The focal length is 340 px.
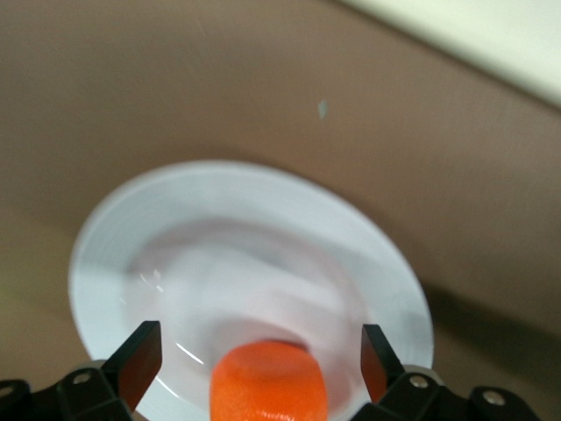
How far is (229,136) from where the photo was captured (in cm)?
19.1

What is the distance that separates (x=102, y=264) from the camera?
20.6 cm

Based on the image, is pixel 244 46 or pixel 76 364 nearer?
pixel 244 46

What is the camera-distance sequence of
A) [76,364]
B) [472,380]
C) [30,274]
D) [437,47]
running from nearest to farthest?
[437,47]
[472,380]
[30,274]
[76,364]

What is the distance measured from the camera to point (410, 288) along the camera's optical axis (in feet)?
0.562

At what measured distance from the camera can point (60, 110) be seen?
0.669 ft

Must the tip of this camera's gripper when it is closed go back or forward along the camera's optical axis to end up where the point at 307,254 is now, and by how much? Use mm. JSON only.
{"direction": "forward", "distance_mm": 30}

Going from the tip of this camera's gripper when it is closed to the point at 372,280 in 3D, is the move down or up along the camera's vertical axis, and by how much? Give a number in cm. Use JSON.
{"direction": "up", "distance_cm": 2.8}

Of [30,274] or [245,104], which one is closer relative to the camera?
[245,104]

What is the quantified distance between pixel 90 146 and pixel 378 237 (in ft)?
0.592

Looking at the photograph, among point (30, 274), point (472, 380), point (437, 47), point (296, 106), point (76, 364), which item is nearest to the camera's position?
point (437, 47)

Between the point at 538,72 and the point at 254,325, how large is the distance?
8.11 inches

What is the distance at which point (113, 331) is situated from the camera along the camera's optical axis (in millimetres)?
227

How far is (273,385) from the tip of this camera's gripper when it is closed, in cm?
4.5

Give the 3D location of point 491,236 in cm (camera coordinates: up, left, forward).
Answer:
(-1.2, -11.2, 18.1)

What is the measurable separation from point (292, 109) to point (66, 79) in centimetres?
13.4

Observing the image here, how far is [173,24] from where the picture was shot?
0.174 m

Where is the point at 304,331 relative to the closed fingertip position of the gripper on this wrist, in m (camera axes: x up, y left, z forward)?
(-0.014, -0.024, 0.056)

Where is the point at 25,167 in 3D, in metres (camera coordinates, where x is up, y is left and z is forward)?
(0.032, 0.172, 0.225)

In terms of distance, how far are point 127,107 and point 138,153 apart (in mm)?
27

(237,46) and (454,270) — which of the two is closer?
(237,46)

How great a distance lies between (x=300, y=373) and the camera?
0.203 meters

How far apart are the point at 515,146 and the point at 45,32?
0.256 meters

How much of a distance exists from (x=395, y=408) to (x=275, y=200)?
0.107 meters

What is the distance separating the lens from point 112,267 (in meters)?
0.208

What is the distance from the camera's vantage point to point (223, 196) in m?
0.177

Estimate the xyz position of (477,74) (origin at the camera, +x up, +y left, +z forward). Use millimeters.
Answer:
(64, -89, 155)
